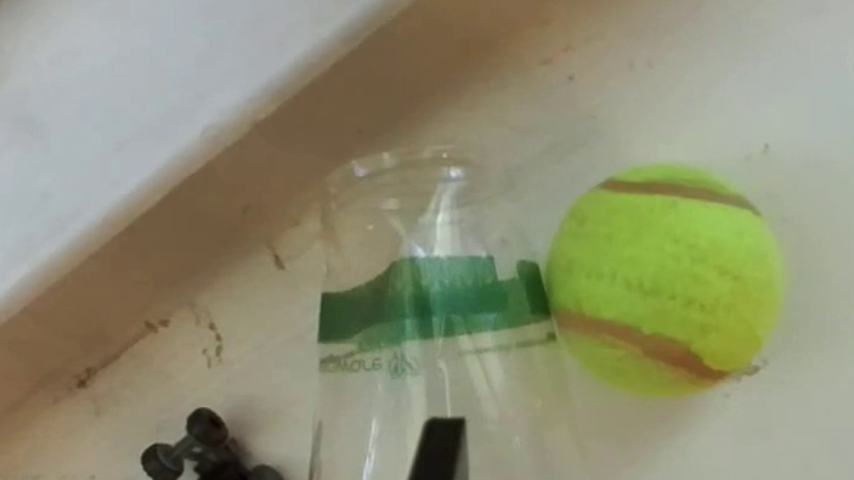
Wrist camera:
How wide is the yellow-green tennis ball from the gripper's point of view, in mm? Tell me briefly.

I'd put it at 58mm.

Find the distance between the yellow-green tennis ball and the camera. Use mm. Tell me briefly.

It's roughly 210mm from the lens.

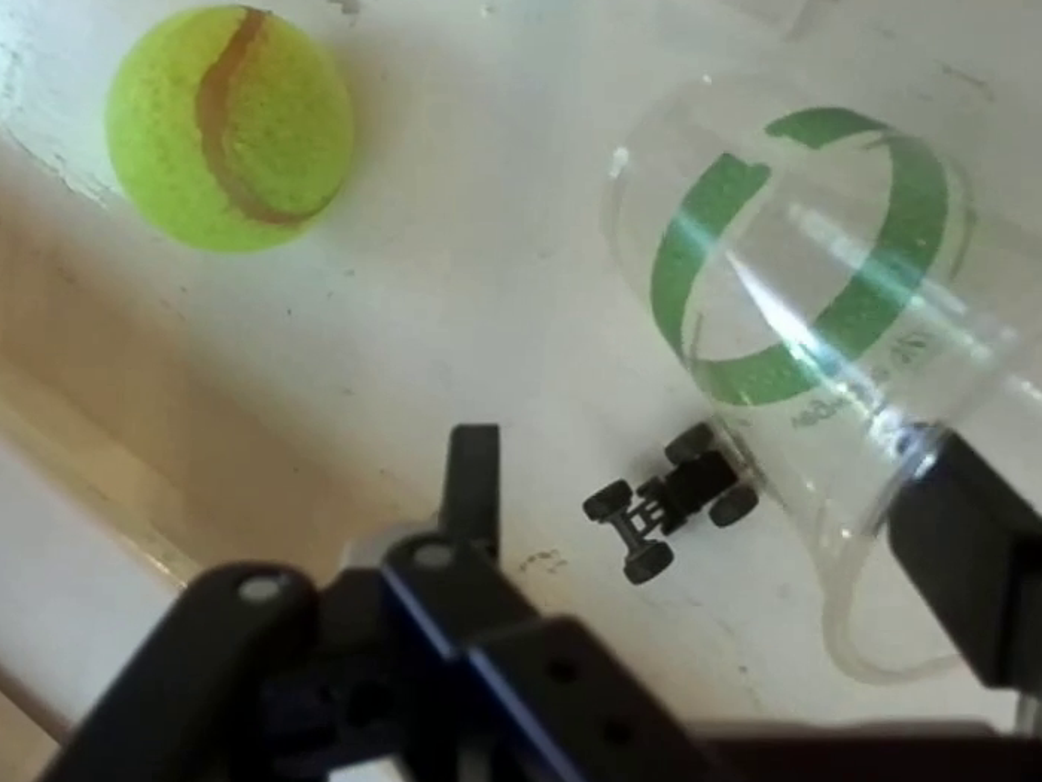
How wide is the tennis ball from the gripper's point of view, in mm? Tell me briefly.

I'd put it at 61mm.

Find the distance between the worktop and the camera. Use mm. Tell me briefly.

It's roughly 303mm from the lens.

